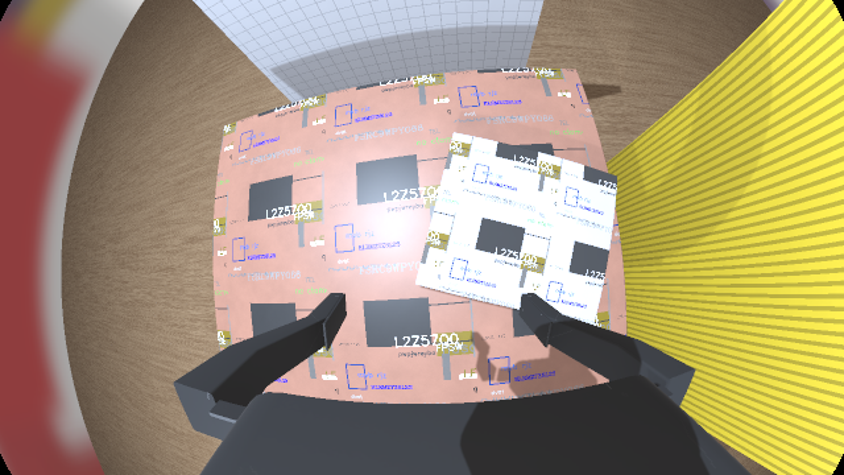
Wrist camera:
Which is nearer the fingertip pads, the point at <572, 271> or the point at <611, 319>? Tell me briefly. My pick is the point at <572, 271>.
In order to align with the box at <520, 227>, should the arm translate left or right? Tell me briefly. Right, as far as I can tell.
How far does the point at <592, 283> sit to either side of the jaws (centimetres)? Tell me briefly. That's 23.3 centimetres to the right.
How far ahead of your fingertips is the box at <520, 227>, counting only the way the gripper faces (centimetres)? Tell me briefly. About 24.1 centimetres, forward only.
